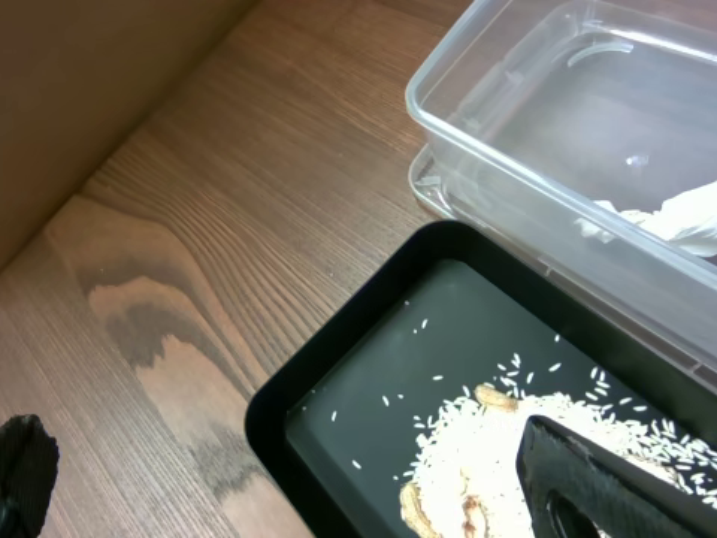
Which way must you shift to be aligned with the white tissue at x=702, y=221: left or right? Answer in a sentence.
The lateral correction needed for the white tissue at x=702, y=221 is to the right.
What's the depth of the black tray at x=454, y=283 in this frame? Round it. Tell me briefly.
The black tray at x=454, y=283 is at a depth of 0.32m.
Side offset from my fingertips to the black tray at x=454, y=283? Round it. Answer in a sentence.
The side offset from the fingertips to the black tray at x=454, y=283 works out to 0.11m right.
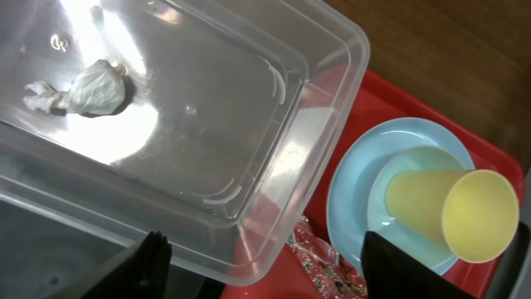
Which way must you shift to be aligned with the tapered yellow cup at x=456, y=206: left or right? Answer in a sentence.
The lateral correction needed for the tapered yellow cup at x=456, y=206 is to the right.
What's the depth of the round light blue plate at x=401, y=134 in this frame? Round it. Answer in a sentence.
The round light blue plate at x=401, y=134 is at a depth of 0.29m.
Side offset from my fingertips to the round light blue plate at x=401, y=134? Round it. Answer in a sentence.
The side offset from the fingertips to the round light blue plate at x=401, y=134 works out to 0.15m right.
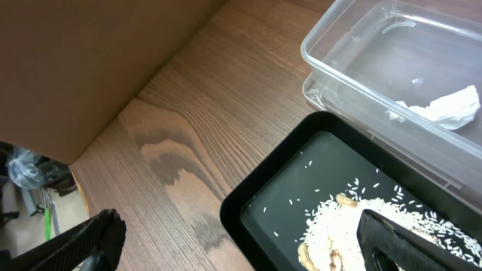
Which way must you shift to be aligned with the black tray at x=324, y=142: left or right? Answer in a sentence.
The lateral correction needed for the black tray at x=324, y=142 is to the right.
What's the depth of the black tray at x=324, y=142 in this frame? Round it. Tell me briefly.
The black tray at x=324, y=142 is at a depth of 0.32m.
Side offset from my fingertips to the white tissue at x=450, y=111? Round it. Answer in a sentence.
The side offset from the fingertips to the white tissue at x=450, y=111 works out to 0.22m right.
